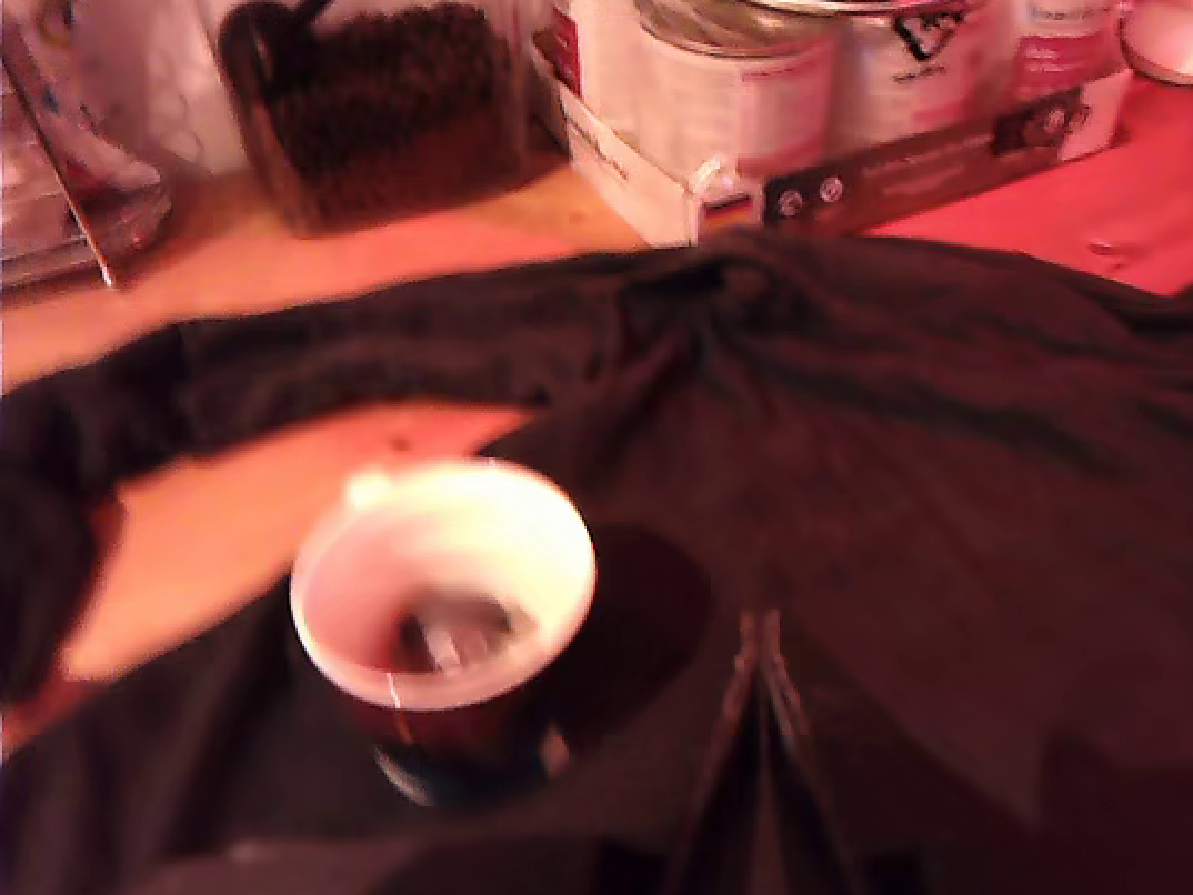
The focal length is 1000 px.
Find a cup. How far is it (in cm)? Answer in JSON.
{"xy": [485, 527], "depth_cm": 31.7}
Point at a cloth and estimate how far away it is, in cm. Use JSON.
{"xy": [1078, 531], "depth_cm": 40.4}
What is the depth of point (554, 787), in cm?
31.7
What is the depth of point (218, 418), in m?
0.421
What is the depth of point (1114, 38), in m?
0.581
